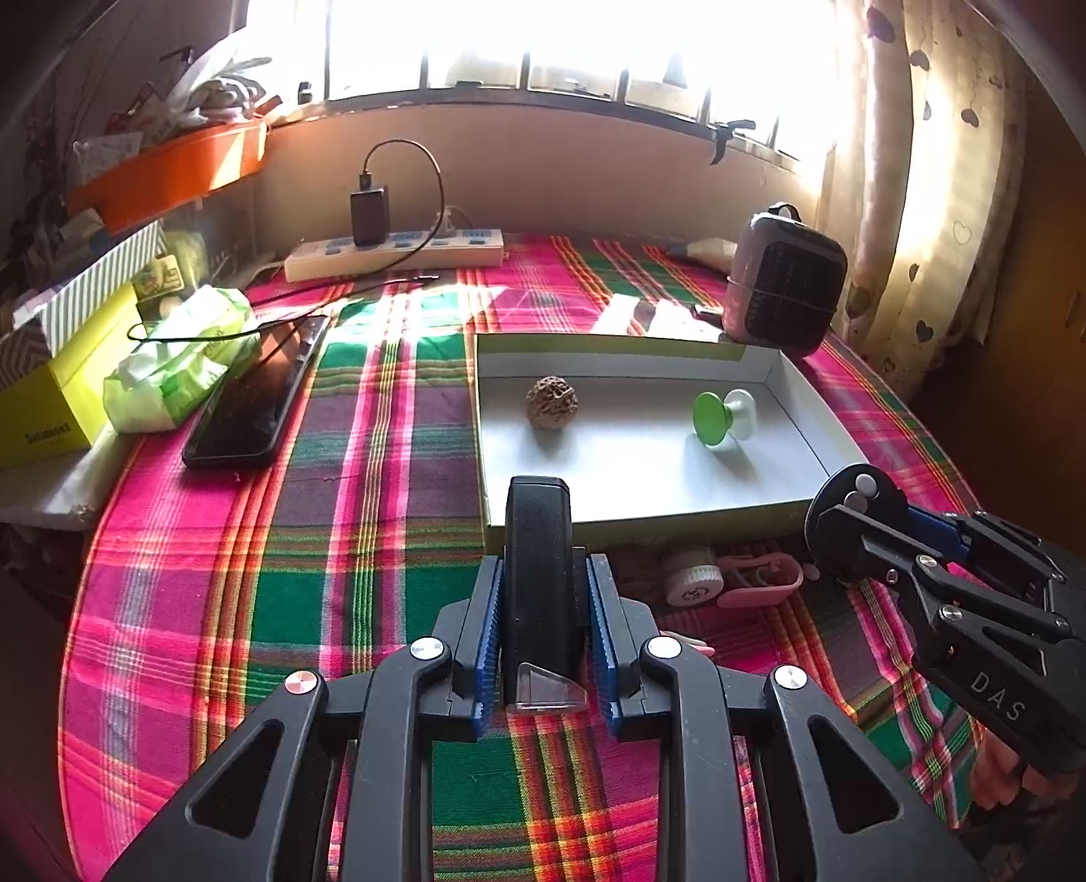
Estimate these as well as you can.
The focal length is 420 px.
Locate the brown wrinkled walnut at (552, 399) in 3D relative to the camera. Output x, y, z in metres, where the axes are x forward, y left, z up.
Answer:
[0.229, -0.005, 0.034]
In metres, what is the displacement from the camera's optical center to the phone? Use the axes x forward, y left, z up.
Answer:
[0.213, 0.191, 0.021]
